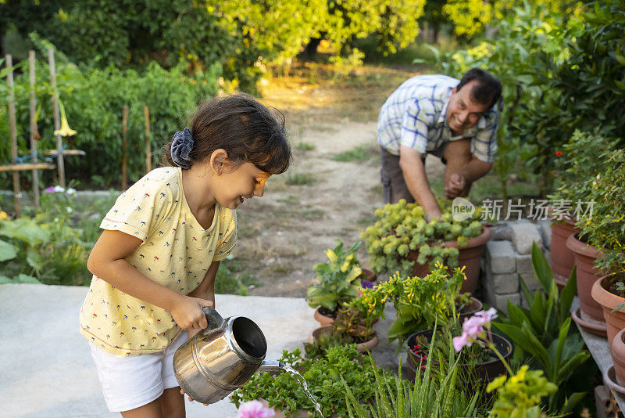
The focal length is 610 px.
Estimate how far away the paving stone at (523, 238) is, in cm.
340.2
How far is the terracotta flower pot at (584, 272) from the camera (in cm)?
254.1
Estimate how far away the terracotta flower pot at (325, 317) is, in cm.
284.6
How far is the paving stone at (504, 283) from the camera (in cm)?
337.9
